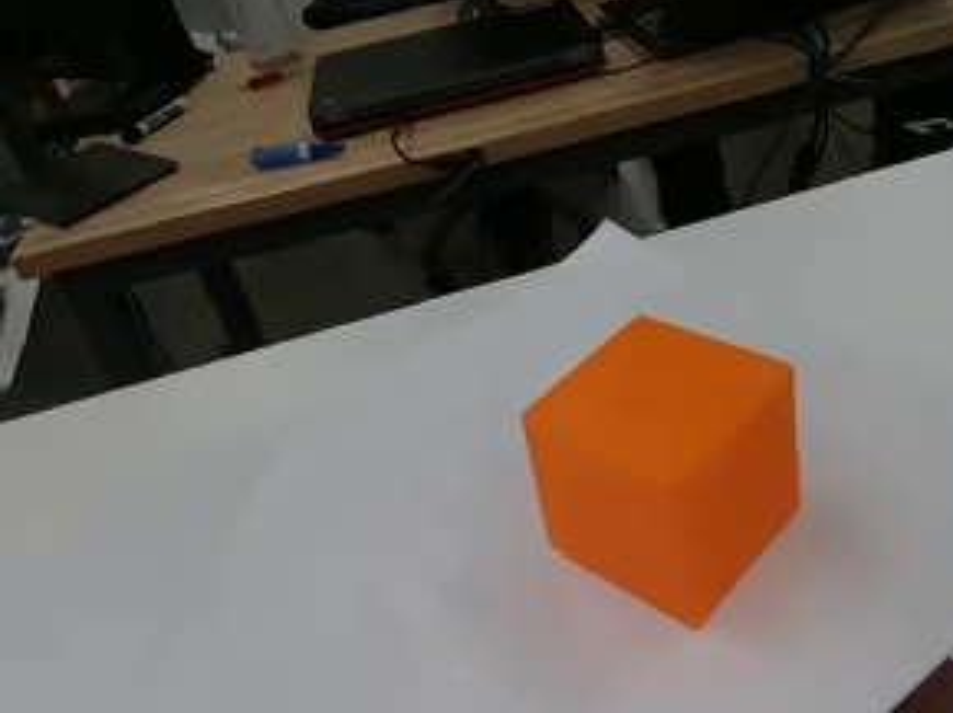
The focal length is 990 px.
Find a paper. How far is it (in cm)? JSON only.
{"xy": [297, 550], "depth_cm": 30.3}
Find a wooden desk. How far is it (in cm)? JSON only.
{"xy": [241, 156], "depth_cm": 122.2}
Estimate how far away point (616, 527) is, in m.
0.251
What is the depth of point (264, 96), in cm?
137.3
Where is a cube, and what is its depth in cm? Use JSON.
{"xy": [665, 464], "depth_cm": 23.4}
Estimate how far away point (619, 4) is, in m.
1.335
